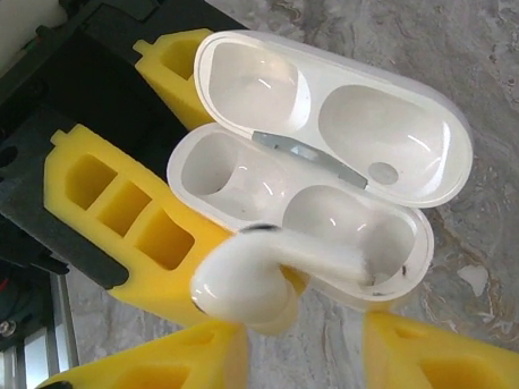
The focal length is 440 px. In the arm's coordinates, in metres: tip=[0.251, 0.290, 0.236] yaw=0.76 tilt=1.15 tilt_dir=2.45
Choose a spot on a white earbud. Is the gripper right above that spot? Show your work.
White earbud: pixel (239, 285)
Going straight down, the gripper lands at: (306, 334)
Error right in the picture ≈ -0.006 m
Error up in the picture ≈ 0.002 m
Picture right, in the arm's axes = (cos(yaw), sin(yaw)) = (cos(0.76), sin(0.76)) = (0.725, 0.689)
Picture up, in the arm's axes = (-sin(yaw), cos(yaw)) = (-0.689, 0.725)
Move = error right × picture right + error up × picture up = -0.006 × (0.725, 0.689) + 0.002 × (-0.689, 0.725) = (-0.006, -0.003) m
New position = tip + move = (0.251, 0.290) + (-0.006, -0.003) = (0.245, 0.287) m
Length of the move = √((-0.006)² + (-0.003)²) = 0.007 m
Lined up (within 0.02 m)? 0.007 < 0.02, so yes
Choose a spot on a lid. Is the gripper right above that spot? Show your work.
Lid: pixel (381, 121)
Going straight down, the gripper lands at: (306, 334)
Error right in the picture ≈ 0.023 m
Error up in the picture ≈ 0.027 m
Picture right, in the arm's axes = (cos(yaw), sin(yaw)) = (cos(0.76), sin(0.76)) = (0.725, 0.689)
Picture up, in the arm's axes = (-sin(yaw), cos(yaw)) = (-0.689, 0.725)
Move = error right × picture right + error up × picture up = 0.023 × (0.725, 0.689) + 0.027 × (-0.689, 0.725) = (-0.002, 0.035) m
New position = tip + move = (0.251, 0.290) + (-0.002, 0.035) = (0.249, 0.325) m
Length of the move = √((-0.002)² + 0.035²) = 0.035 m
Lined up (within 0.02 m)? 0.035 ≥ 0.02, so no
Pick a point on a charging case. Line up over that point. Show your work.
Charging case: pixel (328, 146)
Going straight down, the gripper lands at: (306, 334)
Error right in the picture ≈ 0.013 m
Error up in the picture ≈ 0.025 m
Picture right, in the arm's axes = (cos(yaw), sin(yaw)) = (cos(0.76), sin(0.76)) = (0.725, 0.689)
Picture up, in the arm's axes = (-sin(yaw), cos(yaw)) = (-0.689, 0.725)
Move = error right × picture right + error up × picture up = 0.013 × (0.725, 0.689) + 0.025 × (-0.689, 0.725) = (-0.008, 0.027) m
New position = tip + move = (0.251, 0.290) + (-0.008, 0.027) = (0.243, 0.317) m
Length of the move = √((-0.008)² + 0.027²) = 0.028 m
Lined up before moving (within 0.02 m)? 0.028 ≥ 0.02, so no
